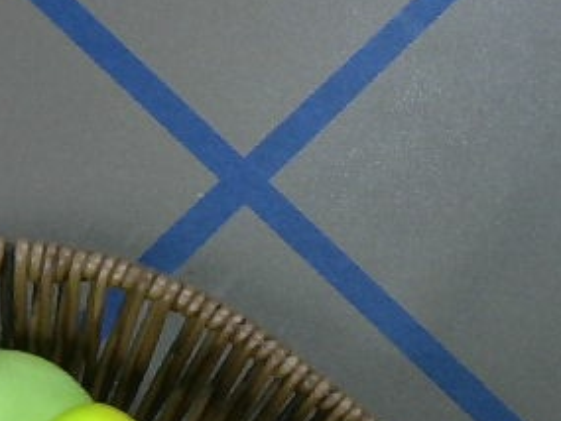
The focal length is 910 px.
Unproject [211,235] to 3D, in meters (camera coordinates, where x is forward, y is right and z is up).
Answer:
(0.262, -0.020, -0.007)

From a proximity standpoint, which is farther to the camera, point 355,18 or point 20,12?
point 355,18

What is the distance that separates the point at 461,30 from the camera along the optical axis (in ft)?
0.976

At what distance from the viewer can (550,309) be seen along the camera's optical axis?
0.900 ft

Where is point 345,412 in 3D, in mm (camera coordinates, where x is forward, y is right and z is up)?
(210, 15, -47)

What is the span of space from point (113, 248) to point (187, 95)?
52 mm

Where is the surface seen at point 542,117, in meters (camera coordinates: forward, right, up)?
(0.294, 0.085, 0.030)

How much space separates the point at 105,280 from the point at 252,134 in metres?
0.080

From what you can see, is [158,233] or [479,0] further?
[479,0]

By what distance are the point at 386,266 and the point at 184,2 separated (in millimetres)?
101

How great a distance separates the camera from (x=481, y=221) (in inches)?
10.97

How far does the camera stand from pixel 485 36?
0.980 ft

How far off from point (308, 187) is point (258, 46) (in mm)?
47

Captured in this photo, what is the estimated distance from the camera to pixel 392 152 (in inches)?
11.02

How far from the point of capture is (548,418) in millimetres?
264

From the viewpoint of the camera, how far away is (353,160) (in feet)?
0.907

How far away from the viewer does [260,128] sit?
27.4cm

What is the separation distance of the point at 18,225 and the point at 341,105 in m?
0.102

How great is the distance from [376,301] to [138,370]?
0.077 m

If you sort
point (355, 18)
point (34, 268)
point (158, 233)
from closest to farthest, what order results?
point (34, 268)
point (158, 233)
point (355, 18)

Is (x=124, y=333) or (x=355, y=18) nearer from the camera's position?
(x=124, y=333)

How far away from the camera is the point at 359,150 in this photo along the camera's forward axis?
27.8cm

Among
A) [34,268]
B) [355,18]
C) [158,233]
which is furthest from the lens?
[355,18]
